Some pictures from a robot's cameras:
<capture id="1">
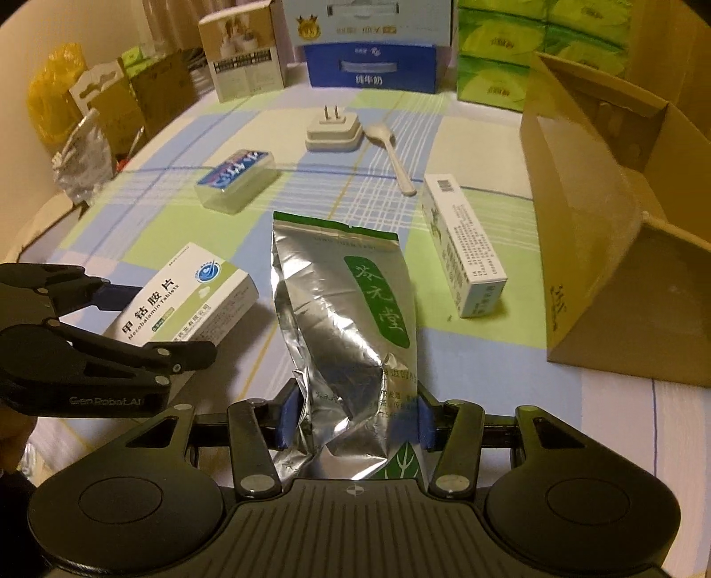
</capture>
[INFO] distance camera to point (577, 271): 166 mm
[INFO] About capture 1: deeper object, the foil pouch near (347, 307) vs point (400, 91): point (400, 91)
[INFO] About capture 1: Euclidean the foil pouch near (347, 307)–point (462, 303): 116 mm
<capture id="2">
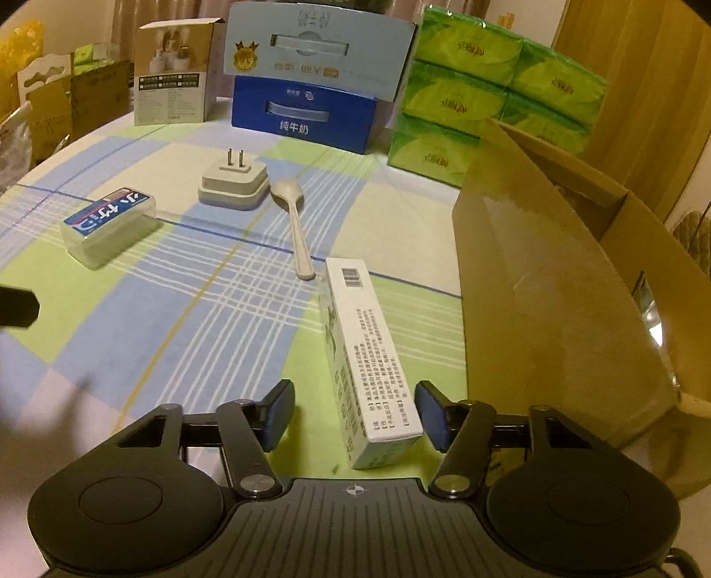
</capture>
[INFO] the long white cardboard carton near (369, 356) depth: 162 mm
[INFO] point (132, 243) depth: 235 mm
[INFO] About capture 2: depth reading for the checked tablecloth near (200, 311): 205 mm
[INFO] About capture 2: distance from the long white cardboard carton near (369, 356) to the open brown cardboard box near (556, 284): 95 mm
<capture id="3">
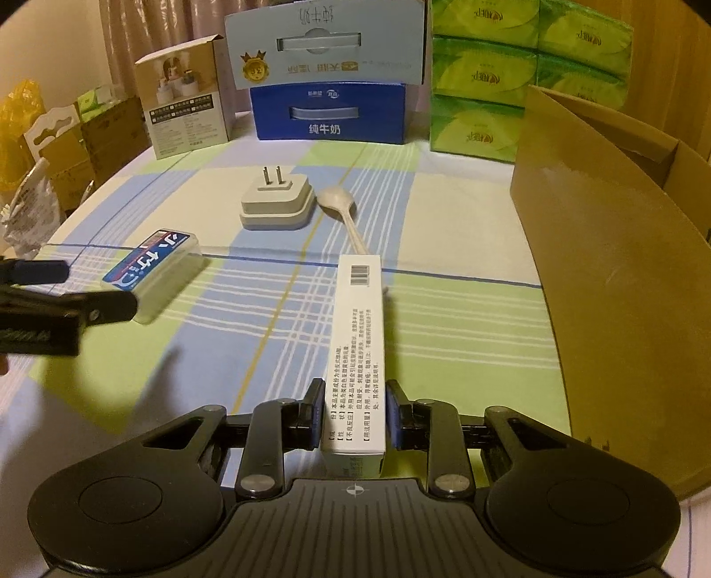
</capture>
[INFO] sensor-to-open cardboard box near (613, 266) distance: 126 mm
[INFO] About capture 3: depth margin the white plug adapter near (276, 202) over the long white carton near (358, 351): 135 mm
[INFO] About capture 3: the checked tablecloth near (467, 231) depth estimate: 278 mm
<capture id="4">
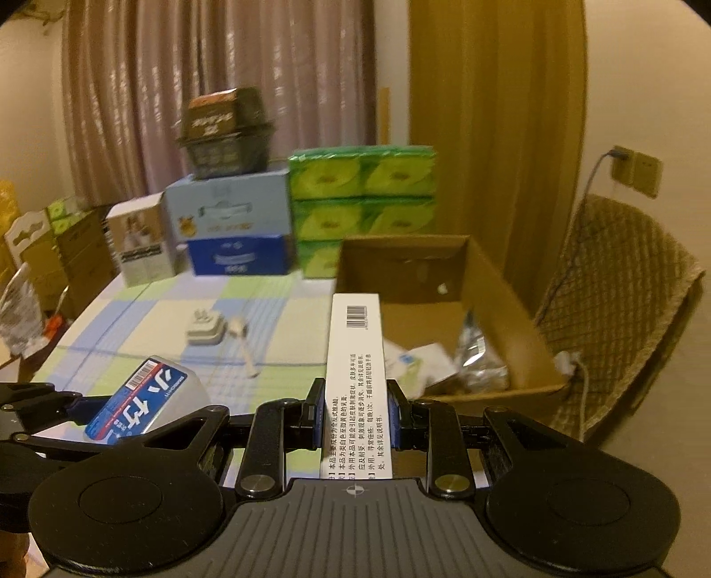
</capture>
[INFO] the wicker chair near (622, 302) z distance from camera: 542 mm
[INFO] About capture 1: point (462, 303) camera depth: 216 mm
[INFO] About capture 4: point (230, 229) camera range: 628 mm
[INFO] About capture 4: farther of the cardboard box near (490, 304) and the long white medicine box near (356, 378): the cardboard box
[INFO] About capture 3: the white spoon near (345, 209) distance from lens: 282 mm
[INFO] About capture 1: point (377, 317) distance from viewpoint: 129 mm
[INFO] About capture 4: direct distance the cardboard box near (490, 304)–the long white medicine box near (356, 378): 360 mm
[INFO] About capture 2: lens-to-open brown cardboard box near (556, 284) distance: 129 mm
